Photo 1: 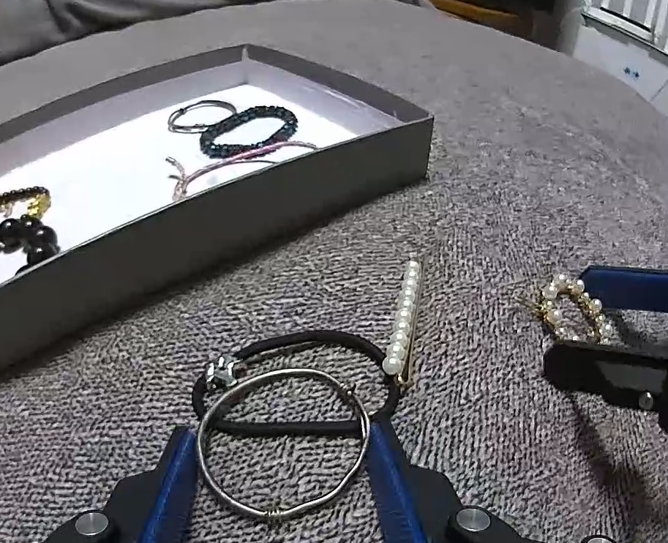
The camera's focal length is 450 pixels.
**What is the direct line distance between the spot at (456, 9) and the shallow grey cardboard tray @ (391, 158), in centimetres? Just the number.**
133.9

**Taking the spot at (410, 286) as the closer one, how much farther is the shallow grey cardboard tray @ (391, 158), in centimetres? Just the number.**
4.4

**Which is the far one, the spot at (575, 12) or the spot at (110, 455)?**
spot at (575, 12)

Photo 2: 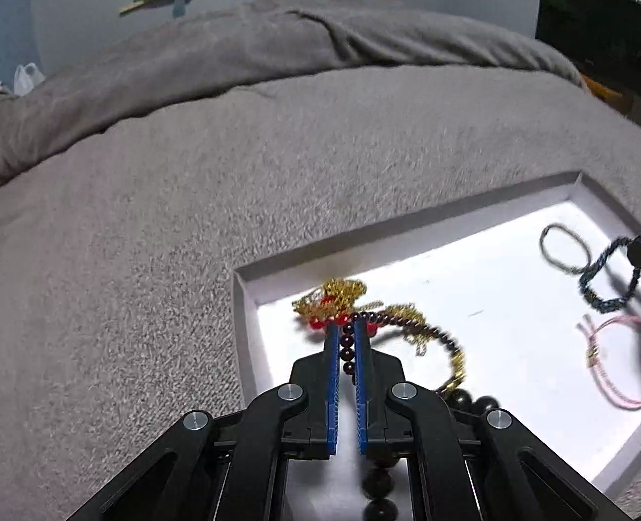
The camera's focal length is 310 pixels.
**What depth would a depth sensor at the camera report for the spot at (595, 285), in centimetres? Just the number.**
15.4

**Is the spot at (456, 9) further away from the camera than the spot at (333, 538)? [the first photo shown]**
Yes

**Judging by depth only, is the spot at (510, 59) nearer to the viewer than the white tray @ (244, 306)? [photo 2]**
No

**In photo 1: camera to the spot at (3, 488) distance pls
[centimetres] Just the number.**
9.7

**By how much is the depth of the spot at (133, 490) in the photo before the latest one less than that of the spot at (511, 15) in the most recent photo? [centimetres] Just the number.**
104.6

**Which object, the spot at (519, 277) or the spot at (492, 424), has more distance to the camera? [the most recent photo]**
spot at (519, 277)

